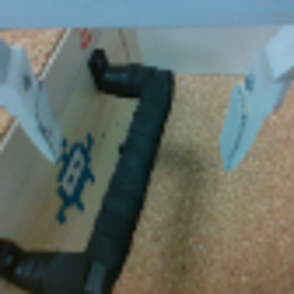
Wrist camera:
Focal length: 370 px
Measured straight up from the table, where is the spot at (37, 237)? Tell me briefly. Its height is 128 millimetres.
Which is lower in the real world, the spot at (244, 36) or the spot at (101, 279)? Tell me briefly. It's the spot at (244, 36).
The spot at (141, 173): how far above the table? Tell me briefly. Its height is 148 millimetres.
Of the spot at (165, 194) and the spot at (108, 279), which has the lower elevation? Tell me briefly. The spot at (165, 194) is lower.
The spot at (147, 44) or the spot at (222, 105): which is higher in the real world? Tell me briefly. The spot at (147, 44) is higher.
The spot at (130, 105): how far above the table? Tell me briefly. Its height is 58 millimetres.
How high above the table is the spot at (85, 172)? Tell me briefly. It's 96 millimetres up.
